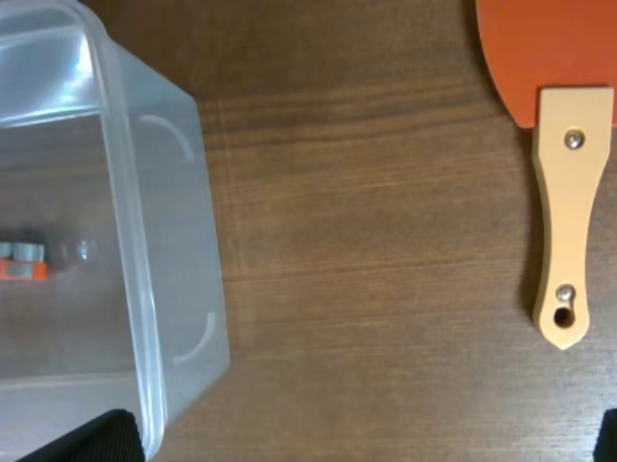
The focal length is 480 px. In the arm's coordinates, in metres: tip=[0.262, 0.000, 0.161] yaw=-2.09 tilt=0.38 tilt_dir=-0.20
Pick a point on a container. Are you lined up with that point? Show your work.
Container: pixel (53, 161)
Going straight down, the gripper lands at: (402, 302)
Error right in the image ~ -0.214 m
Error up in the image ~ 0.083 m
Image right, in the arm's axes = (cos(yaw), sin(yaw)) = (cos(-2.09), sin(-2.09)) = (-0.496, -0.868)
Image up, in the arm's axes = (-sin(yaw), cos(yaw)) = (0.868, -0.496)
Move = error right * image right + error up * image up = -0.214 * (-0.496, -0.868) + 0.083 * (0.868, -0.496) = (0.178, 0.145) m
Target = tip + move = (0.262, 0.000) + (0.178, 0.145) = (0.440, 0.145) m
Distance to move = sqrt(0.178**2 + 0.145**2) = 0.230 m
Lined up (within 0.02 m)? 0.230 >= 0.02, so no
